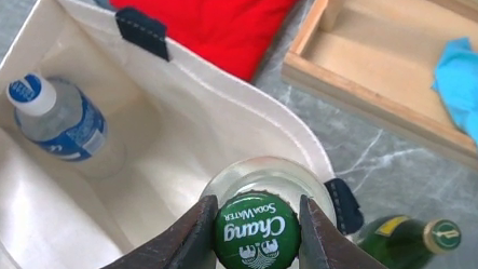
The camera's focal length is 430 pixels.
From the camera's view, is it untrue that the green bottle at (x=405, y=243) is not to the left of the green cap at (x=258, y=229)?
No
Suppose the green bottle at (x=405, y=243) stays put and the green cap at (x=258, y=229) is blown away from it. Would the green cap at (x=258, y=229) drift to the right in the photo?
No
